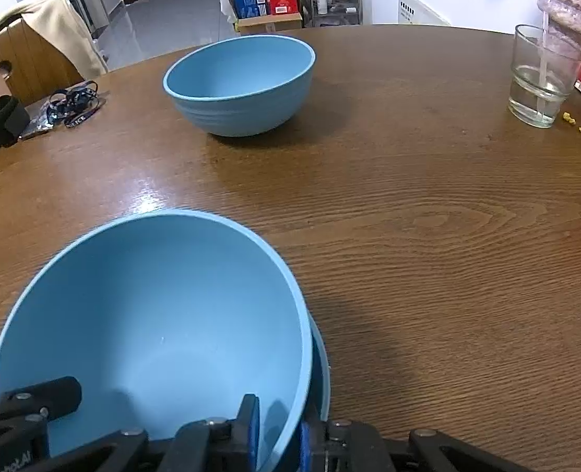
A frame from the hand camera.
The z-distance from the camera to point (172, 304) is 18.8 cm.
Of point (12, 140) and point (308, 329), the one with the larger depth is point (12, 140).
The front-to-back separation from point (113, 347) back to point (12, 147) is 30.5 cm.
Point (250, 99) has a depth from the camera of 31.5 cm.
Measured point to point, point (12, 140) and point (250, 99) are 43.4 cm apart.
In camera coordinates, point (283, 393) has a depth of 14.5 cm.
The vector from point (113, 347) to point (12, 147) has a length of 50.4 cm.
